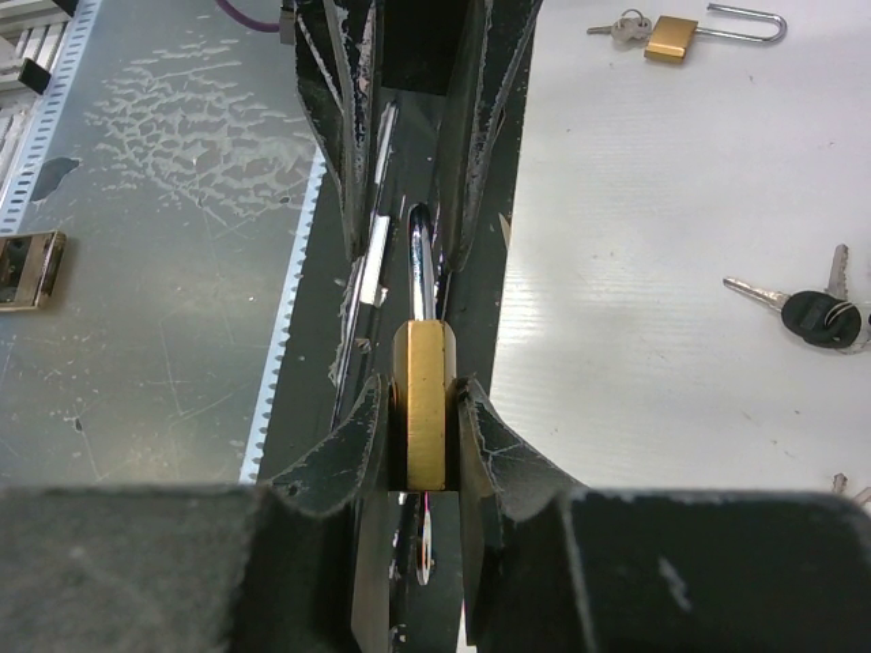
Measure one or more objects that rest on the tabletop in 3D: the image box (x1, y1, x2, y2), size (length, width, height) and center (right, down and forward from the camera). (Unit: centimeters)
key with black head: [724, 245, 863, 350]; [6.7, 5.3, 1.8]; [20.5, -1.0, 29.2] cm

